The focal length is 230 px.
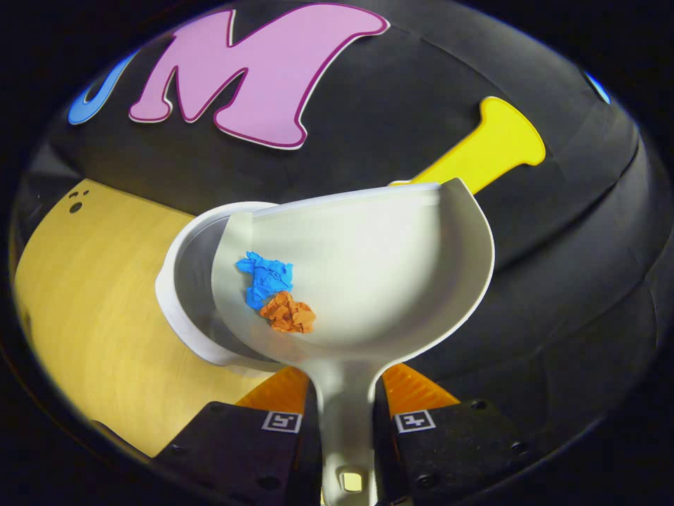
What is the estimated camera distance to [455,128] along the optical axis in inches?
8.52

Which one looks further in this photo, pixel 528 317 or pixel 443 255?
pixel 528 317

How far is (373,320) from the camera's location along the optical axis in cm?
14.6

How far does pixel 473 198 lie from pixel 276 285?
166 millimetres

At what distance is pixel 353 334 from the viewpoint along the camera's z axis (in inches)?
5.65

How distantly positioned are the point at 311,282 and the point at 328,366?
2.95 inches

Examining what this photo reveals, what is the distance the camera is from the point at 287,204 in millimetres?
199

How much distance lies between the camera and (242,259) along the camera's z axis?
0.178m

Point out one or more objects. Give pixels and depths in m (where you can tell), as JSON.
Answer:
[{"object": "bin", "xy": [175, 295]}, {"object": "dustpan", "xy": [358, 281], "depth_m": 0.161}]

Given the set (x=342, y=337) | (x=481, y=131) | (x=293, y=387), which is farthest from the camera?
(x=481, y=131)

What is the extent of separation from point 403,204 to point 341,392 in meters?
0.157

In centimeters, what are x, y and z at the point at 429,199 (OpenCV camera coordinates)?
(7.6, -5.0, 17.0)

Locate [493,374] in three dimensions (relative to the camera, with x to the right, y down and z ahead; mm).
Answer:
(479, 425, 468)

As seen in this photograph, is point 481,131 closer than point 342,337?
No

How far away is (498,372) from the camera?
458 millimetres

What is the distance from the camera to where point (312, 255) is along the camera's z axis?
17.7 centimetres

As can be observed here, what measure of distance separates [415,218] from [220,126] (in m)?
0.299

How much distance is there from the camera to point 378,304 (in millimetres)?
151
